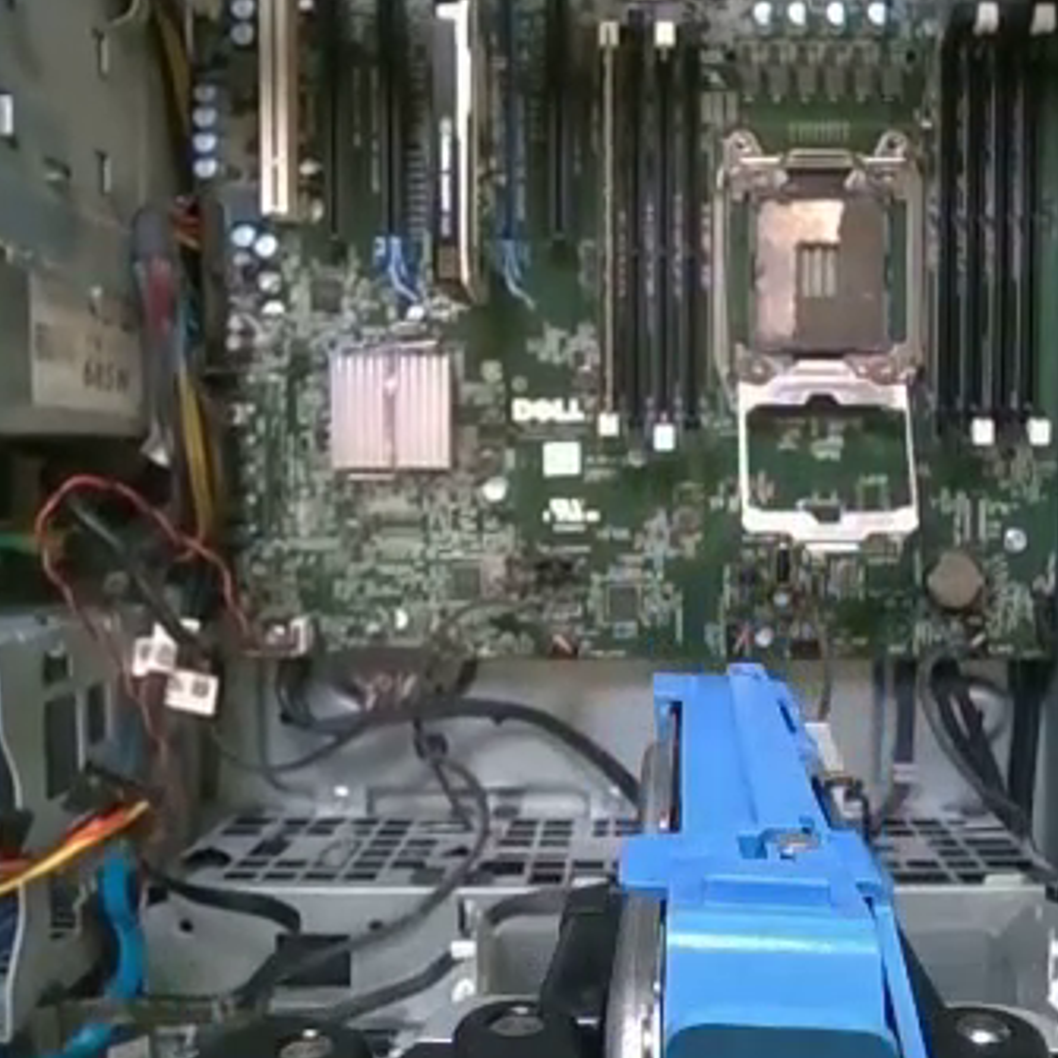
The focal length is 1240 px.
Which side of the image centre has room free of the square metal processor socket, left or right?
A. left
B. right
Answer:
A. left
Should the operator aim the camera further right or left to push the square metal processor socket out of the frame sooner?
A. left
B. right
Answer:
A. left
